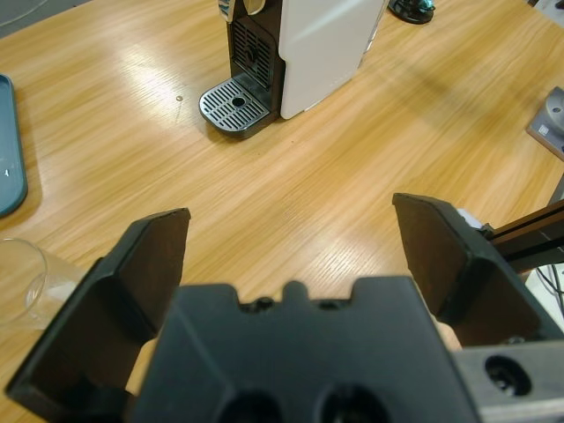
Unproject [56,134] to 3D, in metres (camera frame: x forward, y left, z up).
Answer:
(0.342, 0.307, 0.125)

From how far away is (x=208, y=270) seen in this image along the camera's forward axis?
0.307m

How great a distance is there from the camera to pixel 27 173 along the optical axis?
12.50 inches

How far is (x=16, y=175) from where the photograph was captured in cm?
31.0

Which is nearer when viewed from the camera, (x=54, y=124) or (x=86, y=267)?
(x=86, y=267)

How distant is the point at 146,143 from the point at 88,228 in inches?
5.27

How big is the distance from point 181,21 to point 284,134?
0.290 metres

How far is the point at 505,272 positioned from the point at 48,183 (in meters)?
0.436

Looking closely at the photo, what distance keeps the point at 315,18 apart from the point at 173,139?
0.231m

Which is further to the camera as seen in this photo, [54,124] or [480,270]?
[54,124]

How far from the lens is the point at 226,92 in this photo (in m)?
0.375

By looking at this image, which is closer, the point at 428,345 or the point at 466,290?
the point at 428,345

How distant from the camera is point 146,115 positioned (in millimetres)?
371

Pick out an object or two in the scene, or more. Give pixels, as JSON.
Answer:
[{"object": "cup", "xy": [22, 283]}]

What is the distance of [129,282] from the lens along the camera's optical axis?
76mm

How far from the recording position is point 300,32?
0.922 feet

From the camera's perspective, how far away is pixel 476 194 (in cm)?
40.1

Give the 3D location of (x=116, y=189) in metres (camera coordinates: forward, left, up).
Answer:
(0.327, 0.214, 0.048)
